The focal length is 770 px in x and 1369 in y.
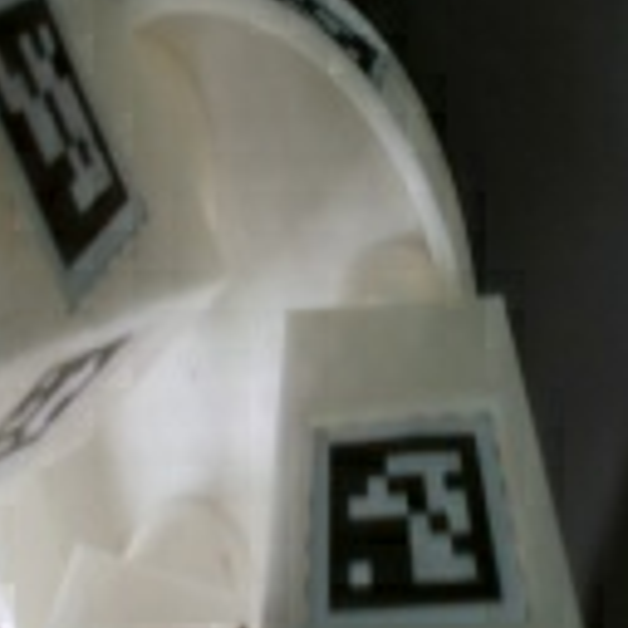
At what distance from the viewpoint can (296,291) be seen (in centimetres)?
13.1

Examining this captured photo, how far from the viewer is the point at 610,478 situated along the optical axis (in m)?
0.165

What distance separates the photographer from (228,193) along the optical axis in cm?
12.9

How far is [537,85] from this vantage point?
0.152 meters

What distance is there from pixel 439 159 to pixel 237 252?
0.116 ft

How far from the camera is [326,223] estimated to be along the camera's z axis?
0.127 metres

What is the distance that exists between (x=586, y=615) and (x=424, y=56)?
81 mm

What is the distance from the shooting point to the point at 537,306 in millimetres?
161

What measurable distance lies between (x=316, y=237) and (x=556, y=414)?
0.066 m

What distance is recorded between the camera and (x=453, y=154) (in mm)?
157

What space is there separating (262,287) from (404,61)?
44 millimetres

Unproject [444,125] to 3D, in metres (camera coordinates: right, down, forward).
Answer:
(0.027, -0.022, 0.157)

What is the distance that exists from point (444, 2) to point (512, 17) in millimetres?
14

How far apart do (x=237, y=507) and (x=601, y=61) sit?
3.35 inches

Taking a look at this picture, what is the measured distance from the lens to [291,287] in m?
0.131

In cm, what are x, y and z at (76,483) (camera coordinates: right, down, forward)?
(-4.2, 1.7, 14.1)

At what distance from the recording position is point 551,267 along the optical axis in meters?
0.158

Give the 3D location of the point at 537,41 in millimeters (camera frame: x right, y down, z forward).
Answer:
(44, -30, 150)
